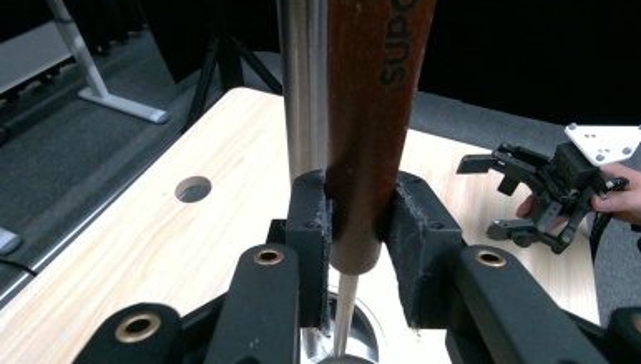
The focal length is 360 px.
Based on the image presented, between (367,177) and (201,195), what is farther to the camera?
(201,195)

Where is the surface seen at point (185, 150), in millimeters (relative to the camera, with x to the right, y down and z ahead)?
(-211, -49, 563)

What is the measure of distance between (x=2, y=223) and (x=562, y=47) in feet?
6.816

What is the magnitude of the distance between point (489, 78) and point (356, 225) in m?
1.559

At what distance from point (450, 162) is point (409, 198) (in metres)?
0.495

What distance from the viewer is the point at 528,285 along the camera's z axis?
62 mm

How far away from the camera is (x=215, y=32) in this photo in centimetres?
151.7

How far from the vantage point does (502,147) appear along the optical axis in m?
0.417

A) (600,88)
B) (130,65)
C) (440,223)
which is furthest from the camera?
(130,65)

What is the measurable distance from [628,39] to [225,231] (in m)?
1.462

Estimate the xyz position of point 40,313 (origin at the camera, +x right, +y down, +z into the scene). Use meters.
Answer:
(-0.299, 0.140, 0.388)

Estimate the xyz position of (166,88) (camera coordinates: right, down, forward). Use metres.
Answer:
(-0.786, -0.476, 1.845)

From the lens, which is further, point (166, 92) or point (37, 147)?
point (166, 92)

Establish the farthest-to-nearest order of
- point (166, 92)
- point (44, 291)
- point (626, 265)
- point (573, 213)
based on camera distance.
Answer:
point (166, 92) → point (626, 265) → point (44, 291) → point (573, 213)

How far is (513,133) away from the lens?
1.549 meters

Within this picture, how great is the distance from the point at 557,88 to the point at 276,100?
124.1 centimetres

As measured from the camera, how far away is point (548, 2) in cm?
118.2

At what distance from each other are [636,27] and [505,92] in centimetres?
43.1

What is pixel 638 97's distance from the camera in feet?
4.227

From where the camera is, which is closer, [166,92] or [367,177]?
[367,177]

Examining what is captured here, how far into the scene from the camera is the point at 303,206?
0.086m

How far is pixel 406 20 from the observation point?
2.38 inches

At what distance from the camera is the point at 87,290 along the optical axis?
40.6cm
